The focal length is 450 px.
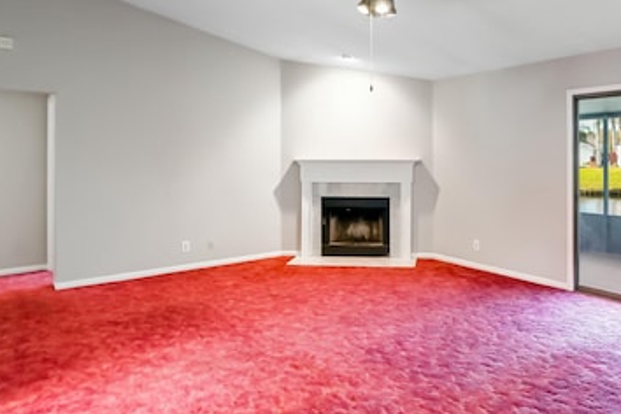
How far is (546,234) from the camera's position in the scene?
15.4 feet

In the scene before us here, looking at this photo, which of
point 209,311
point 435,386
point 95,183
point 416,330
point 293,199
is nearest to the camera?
point 435,386

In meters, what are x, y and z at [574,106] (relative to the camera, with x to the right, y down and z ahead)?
(2.79, -1.06, 4.28)

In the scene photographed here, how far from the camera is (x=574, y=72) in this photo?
166 inches

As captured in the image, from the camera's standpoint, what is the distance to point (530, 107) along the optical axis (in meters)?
4.72

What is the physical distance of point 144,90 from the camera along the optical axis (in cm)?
570

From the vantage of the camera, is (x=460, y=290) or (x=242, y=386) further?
(x=460, y=290)

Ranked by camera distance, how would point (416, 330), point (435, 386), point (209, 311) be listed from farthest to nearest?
point (209, 311), point (416, 330), point (435, 386)

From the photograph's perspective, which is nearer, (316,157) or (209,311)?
(209,311)

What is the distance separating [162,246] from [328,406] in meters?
3.79

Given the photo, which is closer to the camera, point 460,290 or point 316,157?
point 460,290

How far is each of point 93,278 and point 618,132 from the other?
20.7ft

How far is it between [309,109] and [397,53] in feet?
5.62

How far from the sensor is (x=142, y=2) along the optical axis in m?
5.34

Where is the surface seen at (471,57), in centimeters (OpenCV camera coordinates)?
(185, -173, 479)

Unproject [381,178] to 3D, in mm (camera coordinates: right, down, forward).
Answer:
(1005, -417, 6111)

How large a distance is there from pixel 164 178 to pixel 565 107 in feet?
15.5

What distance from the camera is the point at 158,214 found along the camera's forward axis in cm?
592

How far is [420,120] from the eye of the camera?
20.2 ft

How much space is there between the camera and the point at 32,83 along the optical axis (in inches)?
205

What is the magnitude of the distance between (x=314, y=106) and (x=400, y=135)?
129 centimetres

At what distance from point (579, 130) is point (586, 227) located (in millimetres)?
2584

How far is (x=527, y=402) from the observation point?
2569 millimetres
